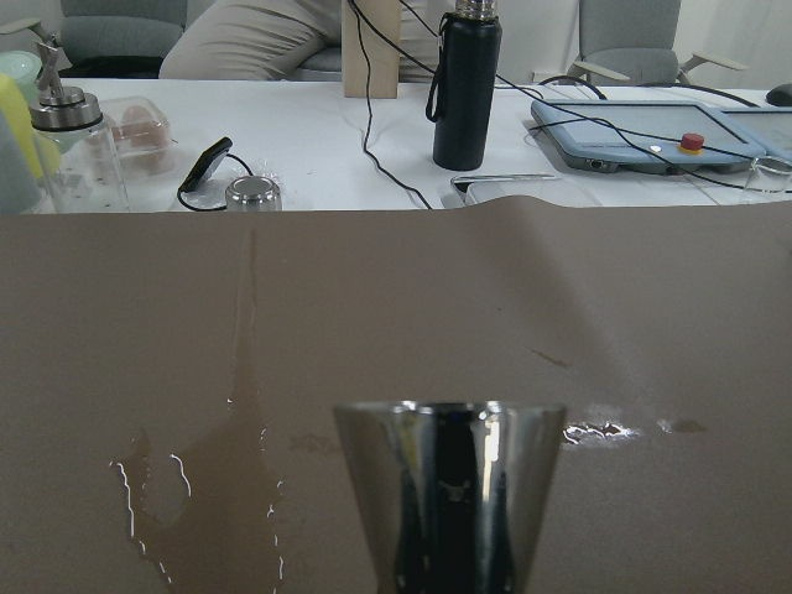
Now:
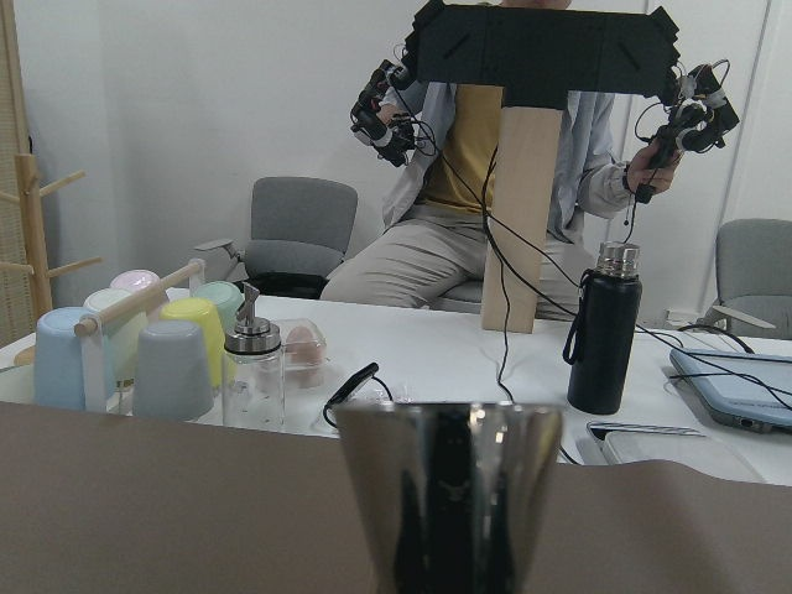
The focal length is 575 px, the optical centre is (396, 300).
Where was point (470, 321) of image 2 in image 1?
[331, 89]
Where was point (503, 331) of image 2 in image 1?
[365, 96]
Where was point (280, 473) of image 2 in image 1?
[127, 252]
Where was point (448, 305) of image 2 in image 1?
[308, 76]
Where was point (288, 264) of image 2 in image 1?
[118, 45]
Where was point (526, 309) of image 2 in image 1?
[388, 71]
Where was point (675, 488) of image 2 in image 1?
[525, 218]
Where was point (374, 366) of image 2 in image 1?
[226, 142]
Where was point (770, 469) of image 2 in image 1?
[613, 203]
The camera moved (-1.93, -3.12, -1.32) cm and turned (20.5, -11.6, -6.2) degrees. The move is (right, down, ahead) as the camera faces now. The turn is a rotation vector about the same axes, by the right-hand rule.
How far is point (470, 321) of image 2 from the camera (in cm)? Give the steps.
In image 1: (331, 89)
Lens distortion: small
With the camera's turn undone = (331, 89) rotated by (-20.5, 11.6, 6.2) degrees = (460, 305)
Parallax in y = 305 - 321 = -16 px
Pixels from centre = 305 - 300 = 5 px
Depth = (focal length * move down - pixels from centre * move ahead) / parallax = (575 * (-3.12) - 5 * (-1.32)) / (-16) = (-1794 - (-6.6)) / (-16) = -1787.4 / (-16) = 111.7 cm
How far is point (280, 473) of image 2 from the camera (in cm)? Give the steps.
In image 1: (127, 252)
Lens distortion: small
With the camera's turn undone = (127, 252) rotated by (-20.5, 11.6, 6.2) degrees = (249, 436)
Parallax in y = 436 - 473 = -37 px
Pixels from centre = 436 - 300 = 136 px
Depth = (focal length * move down - pixels from centre * move ahead) / parallax = (575 * (-3.12) - 136 * (-1.32)) / (-37) = (-1794 - (-179.52)) / (-37) = -1614.48 / (-37) = 43.6 cm
